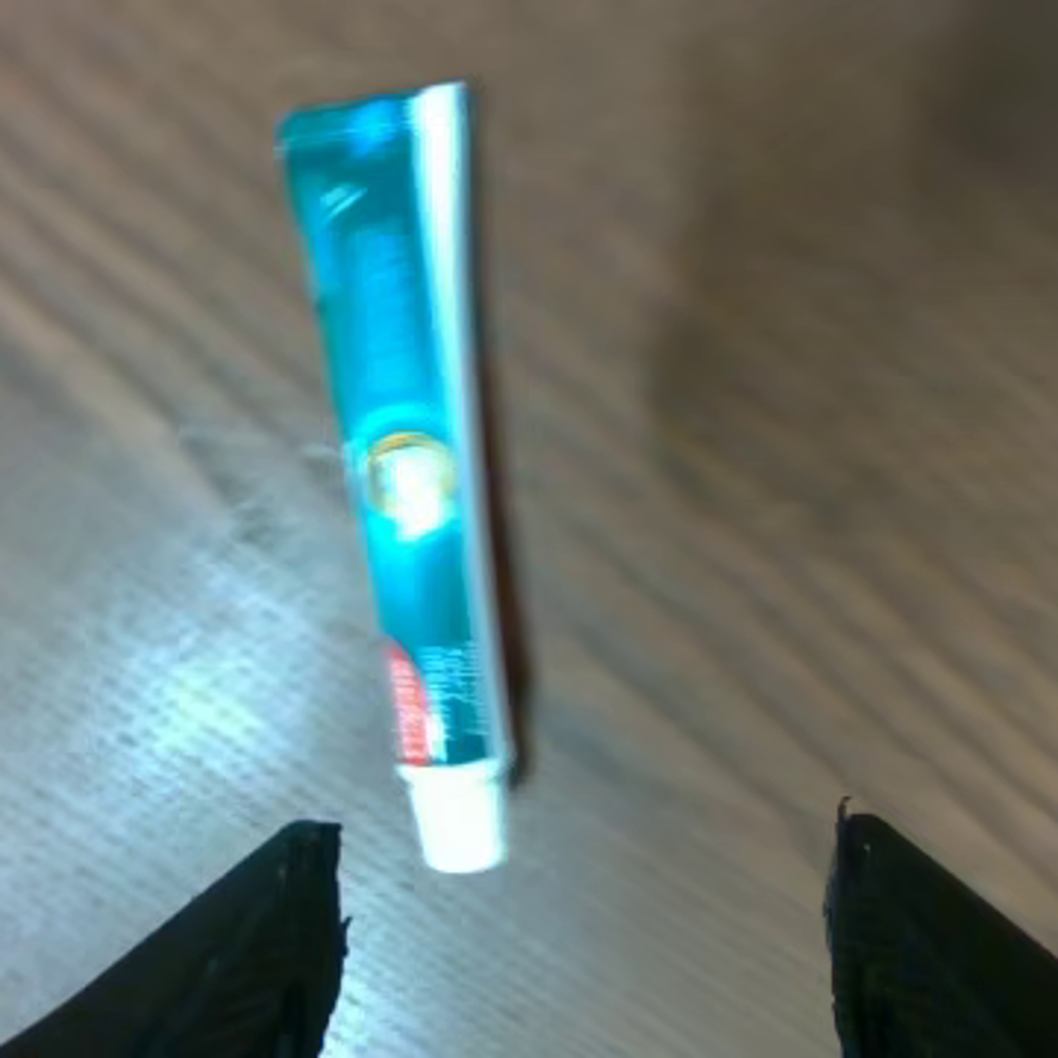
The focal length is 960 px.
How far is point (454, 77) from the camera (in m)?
0.175
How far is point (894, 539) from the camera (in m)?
0.192
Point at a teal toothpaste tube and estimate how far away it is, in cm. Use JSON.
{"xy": [374, 151], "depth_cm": 17.0}
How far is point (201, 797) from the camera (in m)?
0.202
